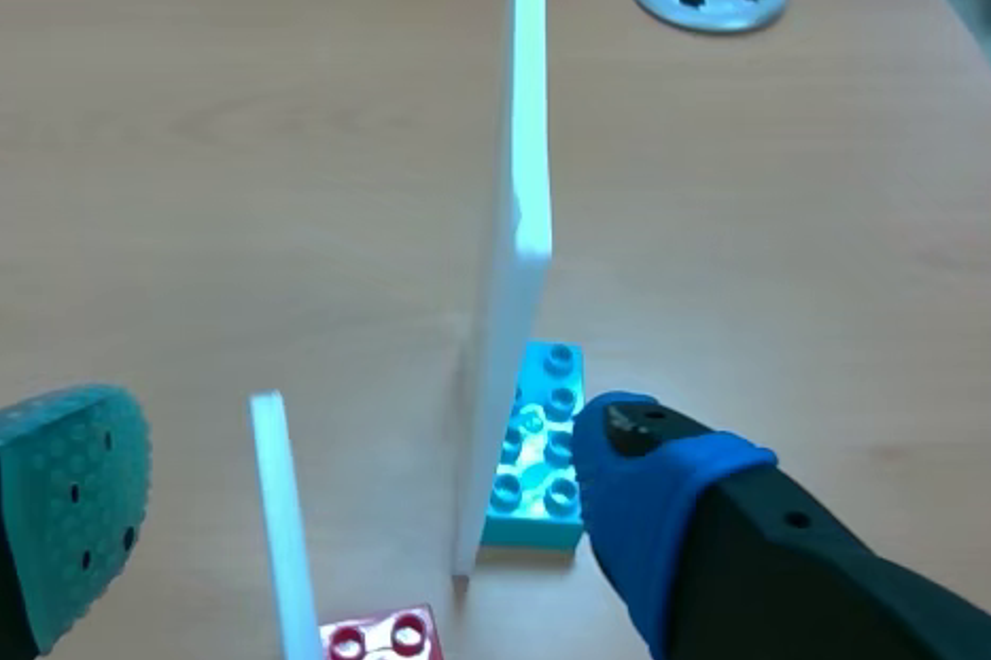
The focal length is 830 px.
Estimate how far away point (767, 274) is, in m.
0.33
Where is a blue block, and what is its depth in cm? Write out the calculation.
Position in the image: (535, 499)
Opposite edges: (531, 546), (547, 343)
Apparent span = √((547 - 531)² + (546 - 343)²) = 204 px
Physical span ≈ 6.6 cm
Depth = focal length × physical span / apparent span = 830 × 6.6 / 204 = 26.9 cm
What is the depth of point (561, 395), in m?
0.27
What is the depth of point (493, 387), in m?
0.17
